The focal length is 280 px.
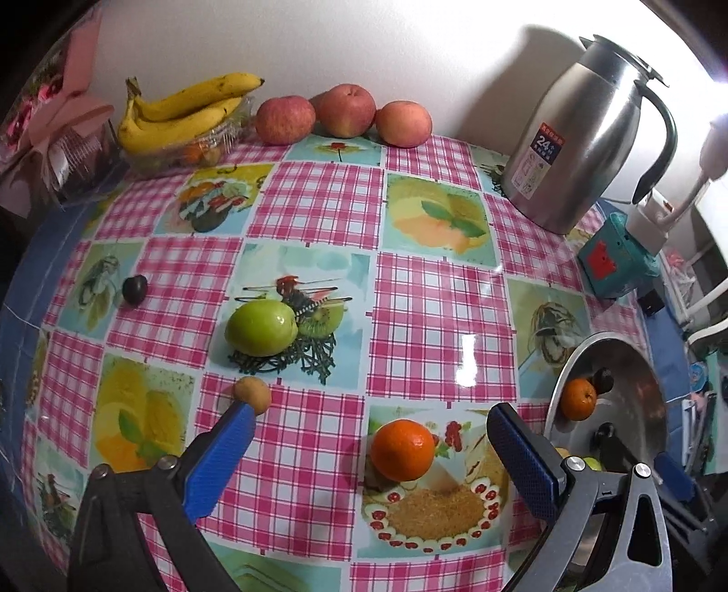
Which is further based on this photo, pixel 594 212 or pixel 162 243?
pixel 594 212

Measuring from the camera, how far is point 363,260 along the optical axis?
9.20 inches

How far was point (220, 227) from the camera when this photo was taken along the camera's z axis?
23.3cm

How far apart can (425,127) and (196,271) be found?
12.10 inches

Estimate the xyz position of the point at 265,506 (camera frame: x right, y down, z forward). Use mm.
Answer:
(-70, 125, 149)

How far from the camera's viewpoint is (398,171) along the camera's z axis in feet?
0.949

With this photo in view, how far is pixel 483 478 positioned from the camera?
170 mm

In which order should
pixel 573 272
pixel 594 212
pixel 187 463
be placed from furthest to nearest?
pixel 594 212 > pixel 573 272 > pixel 187 463

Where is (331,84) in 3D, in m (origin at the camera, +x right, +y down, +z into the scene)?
(-0.052, -0.331, 0.284)

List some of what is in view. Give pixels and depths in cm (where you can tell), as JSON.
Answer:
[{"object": "dark plum", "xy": [134, 288], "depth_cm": 18.0}, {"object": "steel kettle", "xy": [587, 150]}, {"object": "green apple", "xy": [262, 328], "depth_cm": 16.7}, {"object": "small tan fruit", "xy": [253, 393], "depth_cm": 16.0}, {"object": "teal box", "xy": [617, 260]}, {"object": "orange", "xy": [401, 450], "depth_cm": 14.5}]

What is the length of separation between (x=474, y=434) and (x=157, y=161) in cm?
46.7

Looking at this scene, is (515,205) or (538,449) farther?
(515,205)

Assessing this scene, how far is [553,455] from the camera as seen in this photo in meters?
0.067

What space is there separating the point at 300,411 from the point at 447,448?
0.106m

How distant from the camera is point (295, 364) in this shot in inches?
7.59

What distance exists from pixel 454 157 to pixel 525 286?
210mm

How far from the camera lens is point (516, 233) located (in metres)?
0.271

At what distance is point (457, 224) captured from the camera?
0.262m
